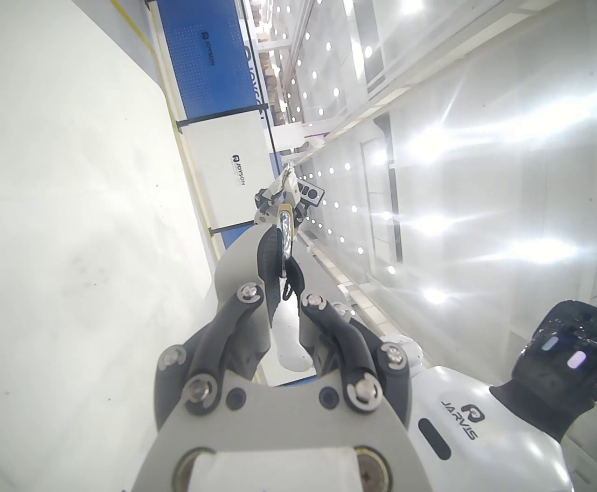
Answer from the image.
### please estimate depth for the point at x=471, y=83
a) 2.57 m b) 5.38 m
a

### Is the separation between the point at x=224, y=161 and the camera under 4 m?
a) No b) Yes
b

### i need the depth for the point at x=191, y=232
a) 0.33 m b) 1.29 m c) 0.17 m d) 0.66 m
d

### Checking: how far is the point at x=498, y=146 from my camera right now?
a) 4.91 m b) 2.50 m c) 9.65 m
b

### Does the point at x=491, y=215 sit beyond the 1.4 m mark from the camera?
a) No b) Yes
b

